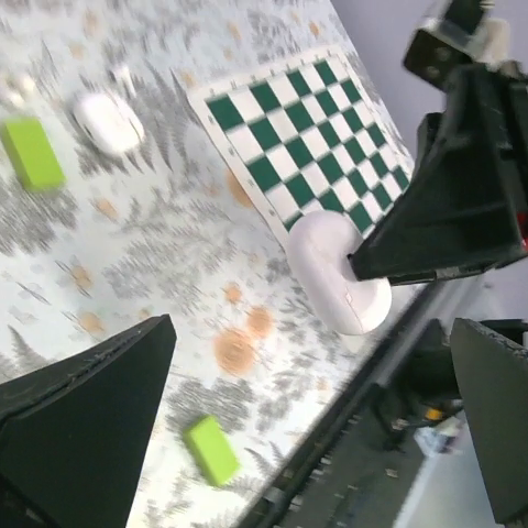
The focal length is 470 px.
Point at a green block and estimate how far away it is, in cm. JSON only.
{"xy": [34, 160], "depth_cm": 33.3}
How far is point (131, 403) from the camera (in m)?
0.12
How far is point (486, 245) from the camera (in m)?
0.23
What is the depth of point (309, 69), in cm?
63.2
